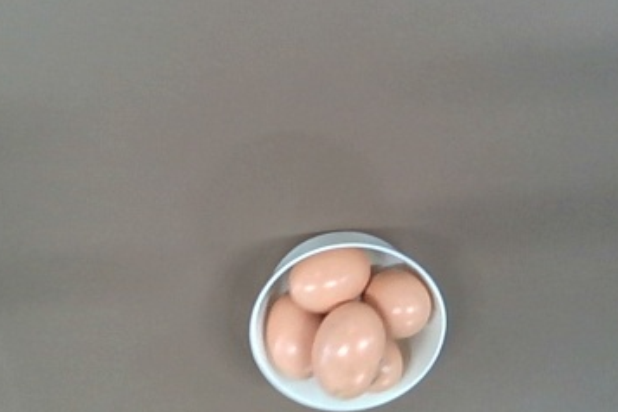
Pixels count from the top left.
The Euclidean distance from the egg @ (333, 277) to the round white bowl @ (424, 347) measures 7.9cm.
Measured across, the egg @ (333, 277) comes to 3.3cm.
From one end to the other, the egg @ (333, 277) is roughly 5.2cm.
